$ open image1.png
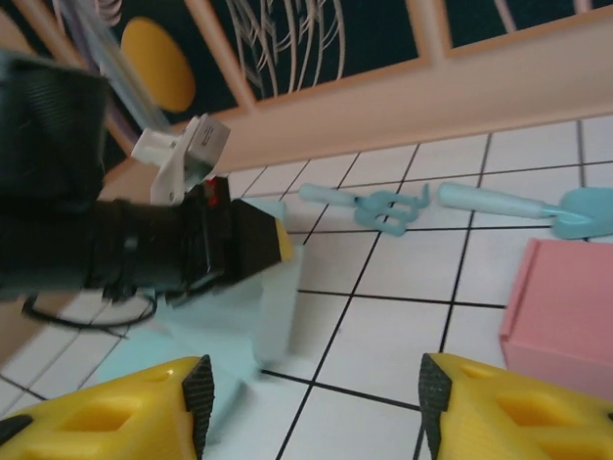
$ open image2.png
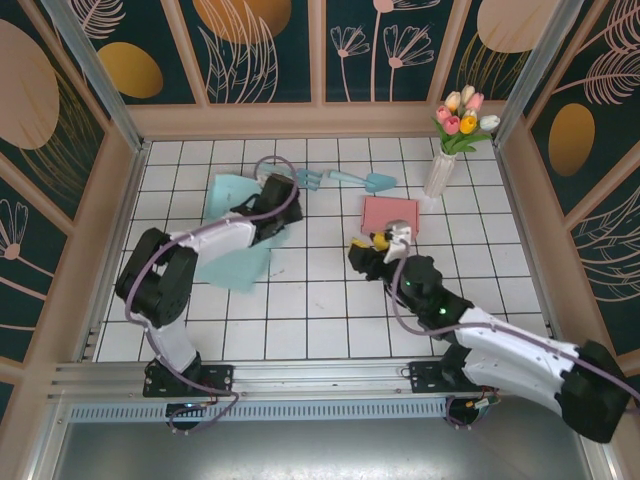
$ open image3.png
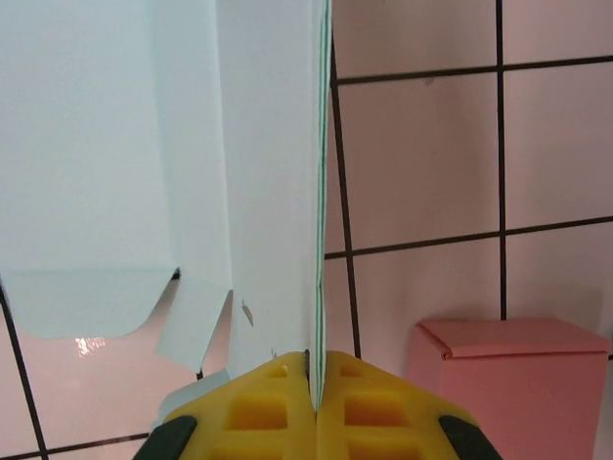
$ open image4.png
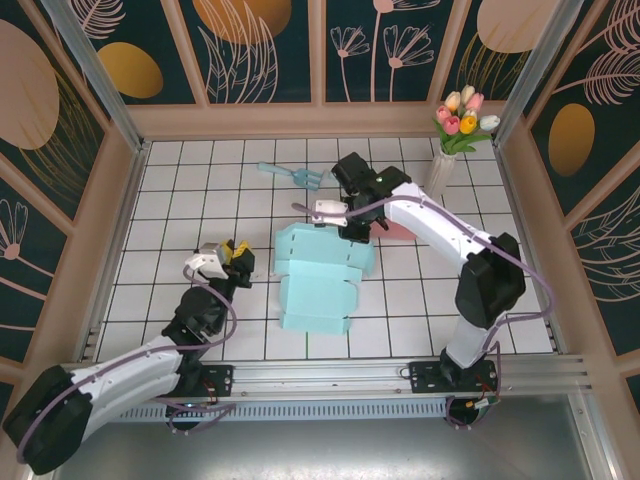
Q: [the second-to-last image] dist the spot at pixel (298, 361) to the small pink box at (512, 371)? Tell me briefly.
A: roughly 18.0 cm
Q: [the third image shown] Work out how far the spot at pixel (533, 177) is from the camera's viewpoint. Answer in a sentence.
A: It's roughly 24.1 cm from the lens.
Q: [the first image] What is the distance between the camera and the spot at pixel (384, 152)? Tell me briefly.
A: Around 60.5 cm.
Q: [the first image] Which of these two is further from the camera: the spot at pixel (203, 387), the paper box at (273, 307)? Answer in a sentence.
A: The paper box at (273, 307) is the farther one.
